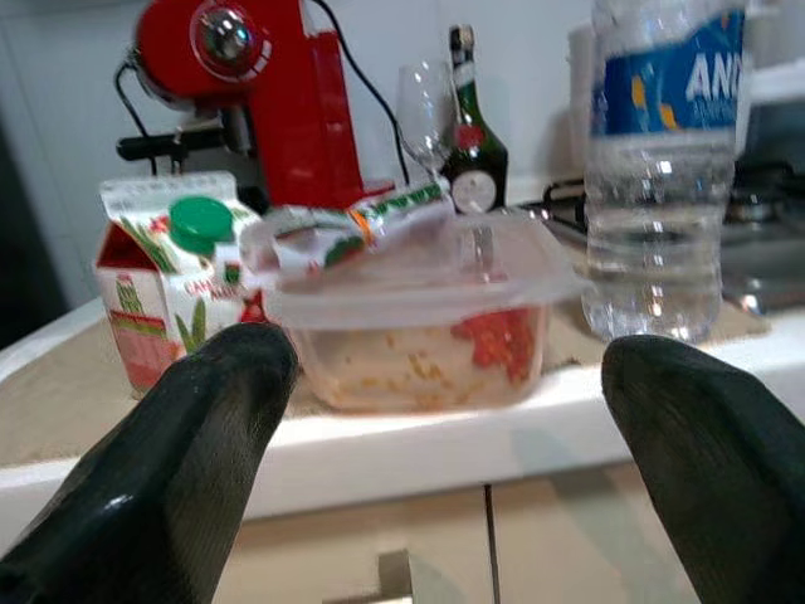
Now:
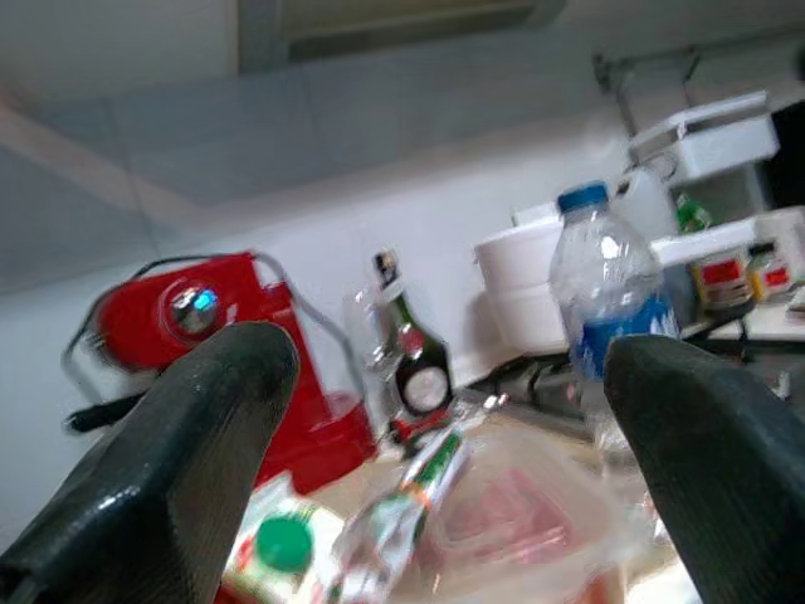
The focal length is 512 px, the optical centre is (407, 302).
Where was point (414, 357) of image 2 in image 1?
[468, 156]
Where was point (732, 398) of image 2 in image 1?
on the gripper
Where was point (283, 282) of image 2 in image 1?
[335, 34]
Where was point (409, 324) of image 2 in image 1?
[469, 116]
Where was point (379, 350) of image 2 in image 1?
[430, 138]
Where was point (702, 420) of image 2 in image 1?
on the gripper
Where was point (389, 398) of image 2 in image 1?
hidden
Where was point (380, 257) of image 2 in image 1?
[456, 31]
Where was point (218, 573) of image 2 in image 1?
on the gripper
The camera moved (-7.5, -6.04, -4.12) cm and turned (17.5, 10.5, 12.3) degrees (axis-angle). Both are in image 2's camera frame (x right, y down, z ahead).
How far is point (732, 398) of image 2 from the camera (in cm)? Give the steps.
In image 1: it moves with the camera, so can't triangulate
Depth ≈ 6.8 cm
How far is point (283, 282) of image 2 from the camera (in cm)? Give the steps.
In image 1: (335, 34)
Lens distortion: small
Without the rotation = (335, 34) rotated by (-17.5, -10.5, -12.3) degrees = (210, 231)
Shift in x = 210 - 283 = -73 px
Pixels from centre = 210 - 407 = -197 px
Depth = (focal length * move right - pixels from centre * move ahead) / shift = (512 * (-7.5) - (-197) * (-4.12)) / (-73) = (-3840 - 811.64) / (-73) = -4651.64 / (-73) = 63.7 cm
